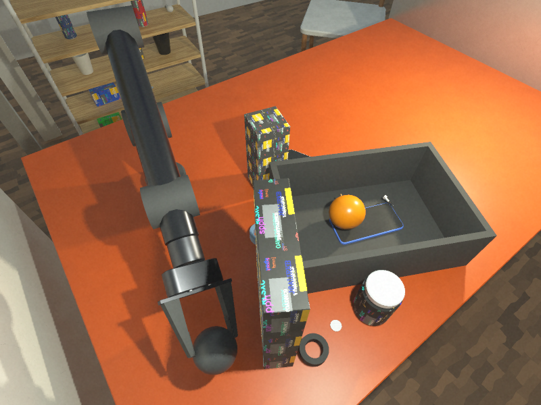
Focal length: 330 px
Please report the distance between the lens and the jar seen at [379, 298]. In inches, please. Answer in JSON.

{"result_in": 22.0}

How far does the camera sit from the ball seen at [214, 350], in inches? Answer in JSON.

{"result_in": 19.0}

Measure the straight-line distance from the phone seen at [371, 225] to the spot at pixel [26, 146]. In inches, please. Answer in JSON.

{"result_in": 64.1}

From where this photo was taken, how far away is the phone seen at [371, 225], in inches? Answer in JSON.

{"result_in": 29.8}

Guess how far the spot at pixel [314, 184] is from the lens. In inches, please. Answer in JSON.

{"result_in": 31.3}

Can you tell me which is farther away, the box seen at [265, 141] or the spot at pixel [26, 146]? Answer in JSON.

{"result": "spot at pixel [26, 146]"}

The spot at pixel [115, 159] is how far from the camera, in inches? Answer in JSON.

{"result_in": 35.0}

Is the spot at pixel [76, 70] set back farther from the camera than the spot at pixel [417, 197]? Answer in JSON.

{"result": true}

